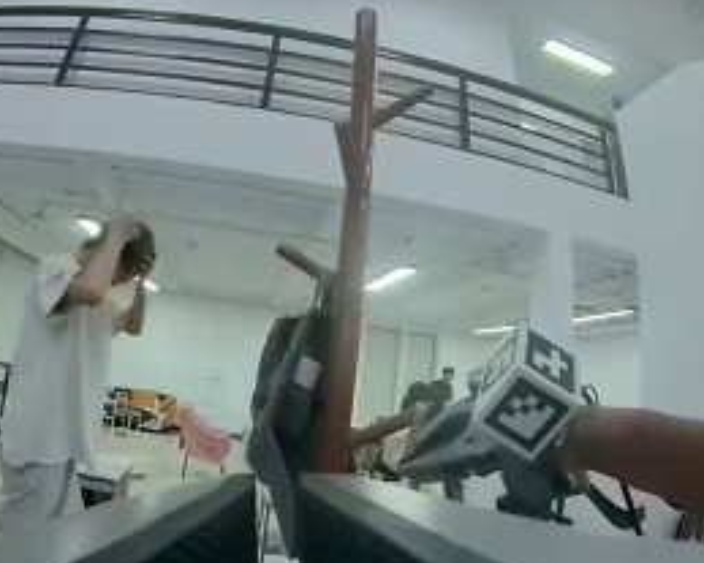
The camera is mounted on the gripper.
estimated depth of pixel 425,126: 3.06 meters.
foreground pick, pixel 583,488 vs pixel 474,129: Pixel 583,488.
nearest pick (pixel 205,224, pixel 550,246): Pixel 550,246.
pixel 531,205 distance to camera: 2.92 meters.
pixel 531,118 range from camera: 3.41 meters.
